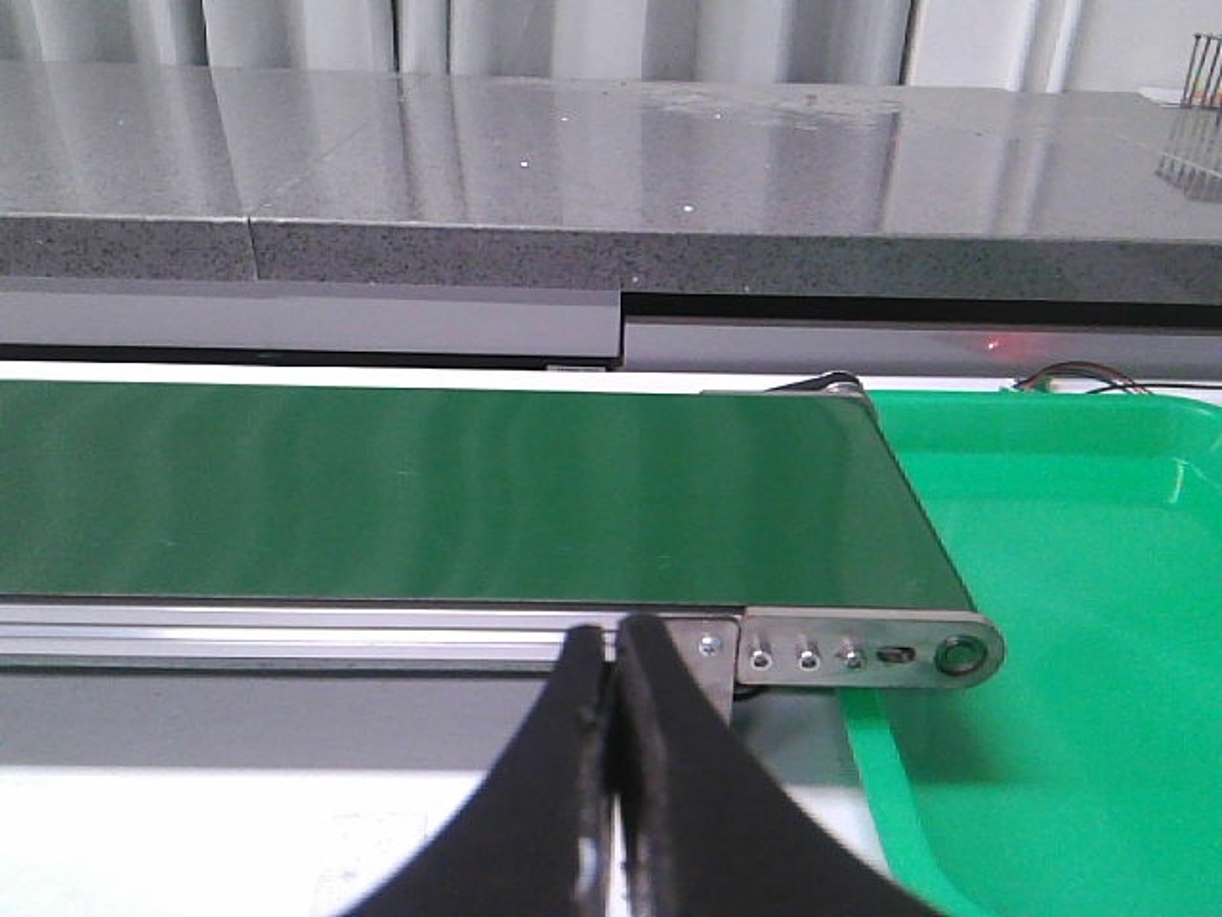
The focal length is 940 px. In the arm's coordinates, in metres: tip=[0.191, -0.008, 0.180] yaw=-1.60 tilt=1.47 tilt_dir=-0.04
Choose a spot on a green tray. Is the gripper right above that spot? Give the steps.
Green tray: at (1054, 788)
Going straight down, the gripper lands: below the picture
Offset right in the picture ~ 0.154 m
Offset up in the picture ~ 0.142 m
Picture right, in the arm's axes = (cos(yaw), sin(yaw)) = (cos(-1.60), sin(-1.60)) = (-0.029, -1.000)
Picture up, in the arm's axes = (-sin(yaw), cos(yaw)) = (1.000, -0.029)
Move = offset right * picture right + offset up * picture up = 0.154 * (-0.029, -1.000) + 0.142 * (1.000, -0.029) = (0.138, -0.158) m
Goal = tip + move = (0.191, -0.008) + (0.138, -0.158) = (0.329, -0.166) m
Distance to move = sqrt(0.138**2 + (-0.158)**2) = 0.210 m
Lined up (within 0.02 m)? 0.210 >= 0.02, so no
